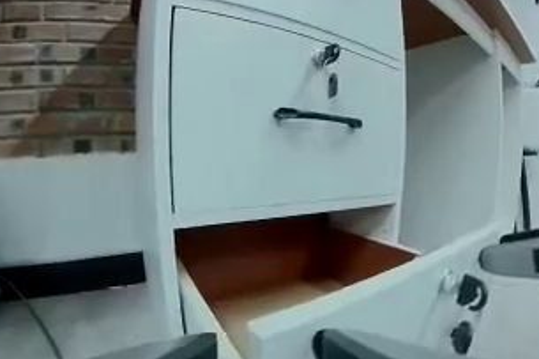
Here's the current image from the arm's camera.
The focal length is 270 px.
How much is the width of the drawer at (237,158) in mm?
170

